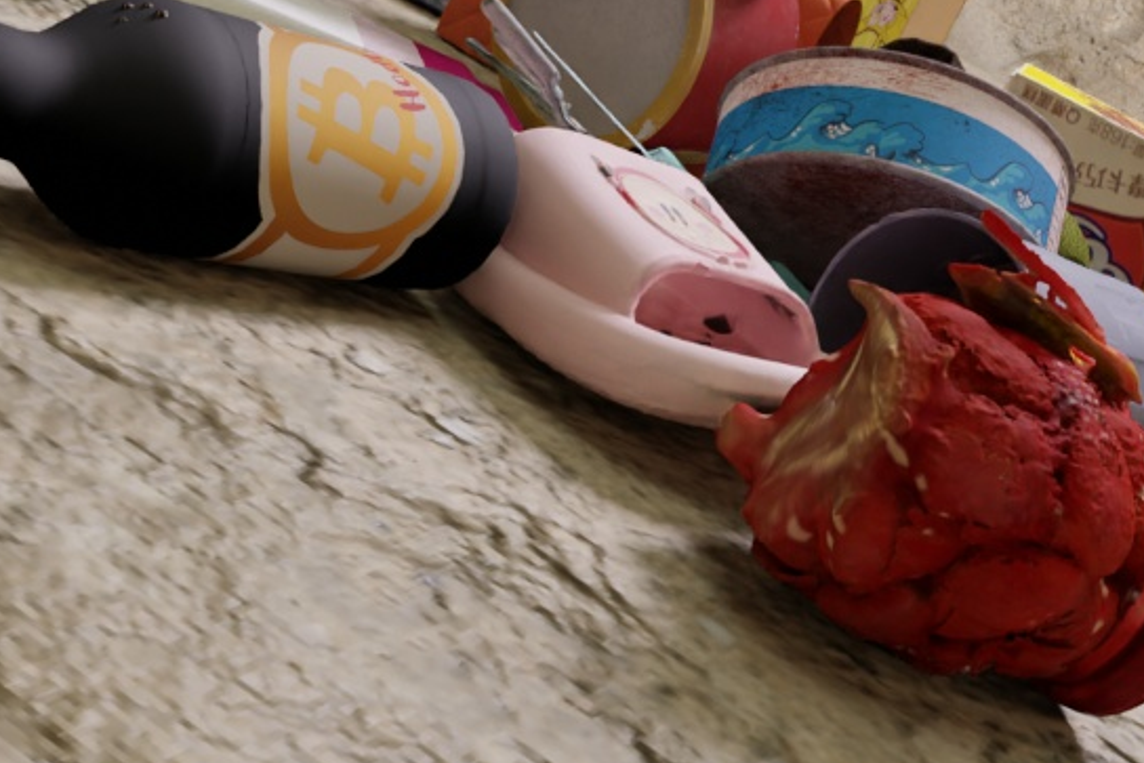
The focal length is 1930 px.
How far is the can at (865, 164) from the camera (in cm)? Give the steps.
Opposite edges: (709, 188), (1057, 133)
Real size ≈ 12.4 cm
Size in pixels = √((1057 - 709)² + (188 - 133)²) = 352 px
Depth = focal length · real size / size in pixels = 1930 · 12.4 / 352 = 68.0 cm
